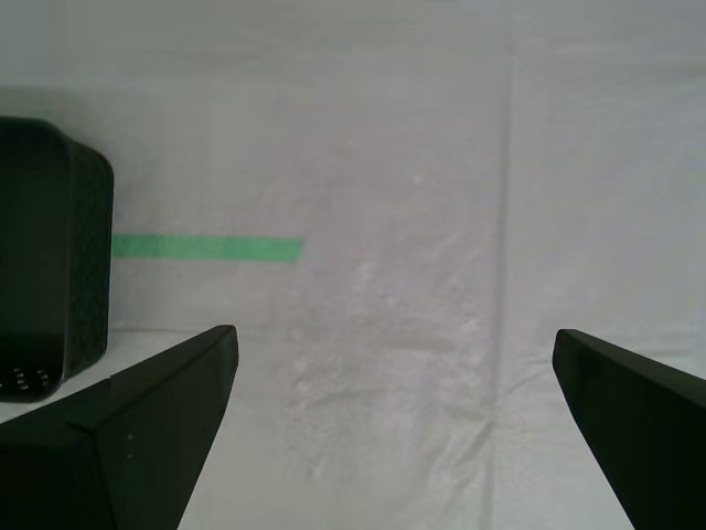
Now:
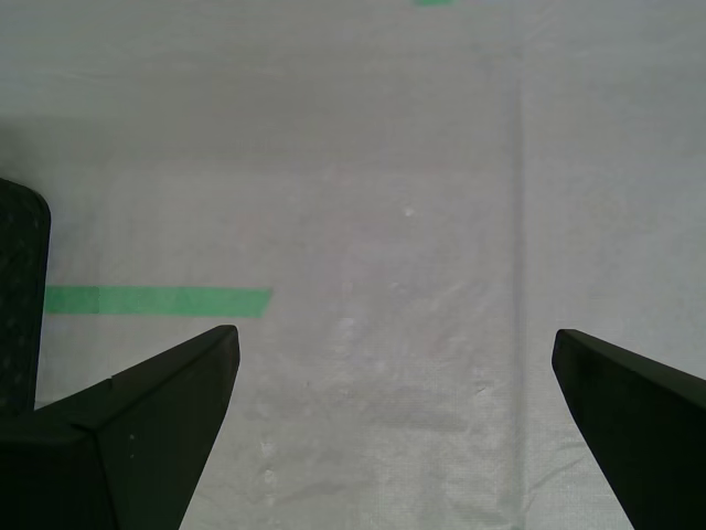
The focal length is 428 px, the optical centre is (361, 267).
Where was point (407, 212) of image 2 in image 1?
[415, 178]
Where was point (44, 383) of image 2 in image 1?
[115, 314]
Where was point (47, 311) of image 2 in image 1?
[115, 255]
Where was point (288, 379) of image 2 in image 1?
[317, 311]
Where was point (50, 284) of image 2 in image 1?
[116, 232]
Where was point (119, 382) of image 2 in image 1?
on the gripper
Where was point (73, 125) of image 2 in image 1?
[130, 95]
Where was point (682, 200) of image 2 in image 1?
[633, 173]
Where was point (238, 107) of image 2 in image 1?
[275, 84]
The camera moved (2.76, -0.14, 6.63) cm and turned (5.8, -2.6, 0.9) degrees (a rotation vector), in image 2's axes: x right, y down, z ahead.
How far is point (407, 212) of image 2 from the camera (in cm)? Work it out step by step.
Match in image 1: (415, 178)
Lens distortion: small
With the camera's turn undone = (415, 178) rotated by (-5.8, 2.6, -0.9) degrees = (433, 221)
Parallax in x = 433 - 407 = 26 px
Pixels from centre = 433 - 361 = 72 px
Depth = (focal length * move right - pixels from centre * move ahead) / parallax = (428 * 2.76 - 72 * 6.63) / 26 = (1181.28 - 477.36) / 26 = 703.92 / 26 = 27.1 cm
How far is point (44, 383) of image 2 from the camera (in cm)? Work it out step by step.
Match in image 1: (115, 314)
Lens distortion: small
With the camera's turn undone = (115, 314) rotated by (-5.8, 2.6, -0.9) degrees = (137, 360)
Parallax in x = 137 - 44 = 93 px
Pixels from centre = 137 - 361 = -224 px
Depth = (focal length * move right - pixels from centre * move ahead) / parallax = (428 * 2.76 - (-224) * 6.63) / 93 = (1181.28 - (-1485.12)) / 93 = 2666.4 / 93 = 28.7 cm
